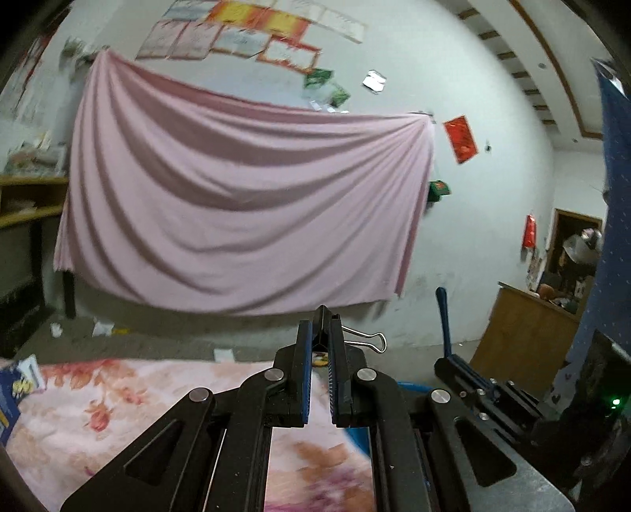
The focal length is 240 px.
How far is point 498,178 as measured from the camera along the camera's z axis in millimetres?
1513

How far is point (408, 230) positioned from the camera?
1184 mm

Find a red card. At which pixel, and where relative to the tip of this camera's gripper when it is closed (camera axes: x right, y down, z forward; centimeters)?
(460, 139), offset (98.6, -90.1, 114.4)

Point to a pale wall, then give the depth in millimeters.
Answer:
(492, 196), 1520 millimeters

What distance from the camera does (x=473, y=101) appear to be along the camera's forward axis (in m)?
1.246

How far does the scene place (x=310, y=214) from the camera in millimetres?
1038

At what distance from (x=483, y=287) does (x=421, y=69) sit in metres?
1.779

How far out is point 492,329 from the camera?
67.1cm

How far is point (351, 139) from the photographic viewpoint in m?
1.001

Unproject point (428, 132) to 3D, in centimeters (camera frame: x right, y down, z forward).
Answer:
(63.7, -75.9, 111.6)

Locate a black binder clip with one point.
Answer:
[323, 329]

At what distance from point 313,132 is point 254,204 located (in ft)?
1.325

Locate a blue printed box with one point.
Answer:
(8,400)

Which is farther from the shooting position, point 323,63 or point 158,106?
point 323,63

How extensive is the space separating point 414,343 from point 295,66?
6.064 ft

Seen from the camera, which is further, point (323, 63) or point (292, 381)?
point (323, 63)

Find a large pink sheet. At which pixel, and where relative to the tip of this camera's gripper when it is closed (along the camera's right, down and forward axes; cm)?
(245,205), offset (-28.7, -27.9, 79.8)

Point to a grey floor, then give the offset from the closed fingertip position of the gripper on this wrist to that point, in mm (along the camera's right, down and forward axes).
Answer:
(155, 341), offset (-750, 320, 783)

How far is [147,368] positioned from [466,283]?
196.0 centimetres

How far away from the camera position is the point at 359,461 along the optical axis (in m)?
0.193

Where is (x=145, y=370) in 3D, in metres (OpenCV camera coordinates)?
(-0.223, 0.136, 0.237)

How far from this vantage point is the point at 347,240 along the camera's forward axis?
1101 mm

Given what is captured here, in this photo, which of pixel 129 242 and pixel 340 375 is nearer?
pixel 340 375
